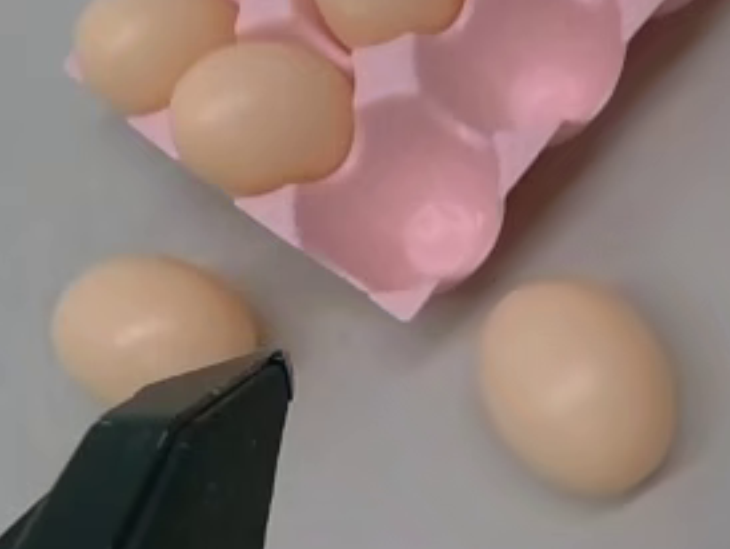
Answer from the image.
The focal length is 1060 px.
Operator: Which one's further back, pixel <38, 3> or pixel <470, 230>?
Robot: pixel <38, 3>
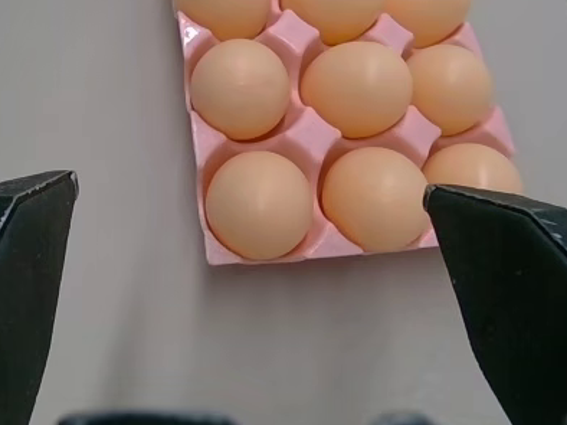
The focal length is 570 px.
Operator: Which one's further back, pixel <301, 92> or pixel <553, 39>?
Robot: pixel <553, 39>
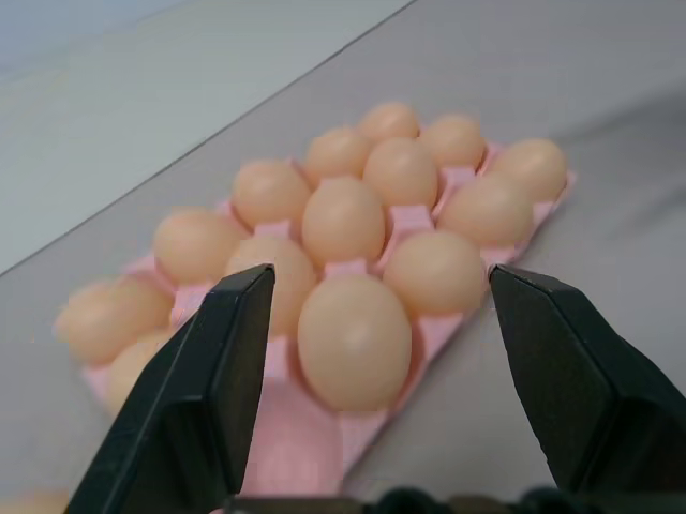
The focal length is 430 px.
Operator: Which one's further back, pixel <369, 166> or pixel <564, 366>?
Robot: pixel <369, 166>
